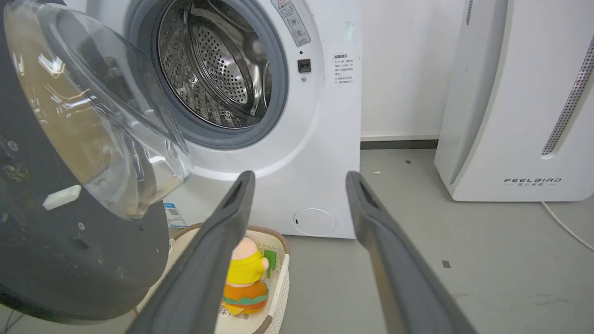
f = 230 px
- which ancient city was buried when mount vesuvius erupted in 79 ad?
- pompeii was buried by the eruption, along with nearby herculaneum.
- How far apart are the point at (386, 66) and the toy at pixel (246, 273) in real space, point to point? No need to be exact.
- 78 cm.
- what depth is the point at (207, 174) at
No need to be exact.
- 58 cm.
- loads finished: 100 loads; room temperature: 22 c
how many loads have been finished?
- 100 loads have been finished.
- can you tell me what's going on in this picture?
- a gripper's two grey fingers point towards a front-loading machine with its round door open, with a basket holding a colourful toy-like item on the floor below.
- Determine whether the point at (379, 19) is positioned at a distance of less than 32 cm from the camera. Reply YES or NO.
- NO.
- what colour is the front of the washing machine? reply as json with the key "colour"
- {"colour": "white"}
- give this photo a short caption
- gripper facing an open front-loader
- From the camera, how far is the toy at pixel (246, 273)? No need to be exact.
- 50 cm.
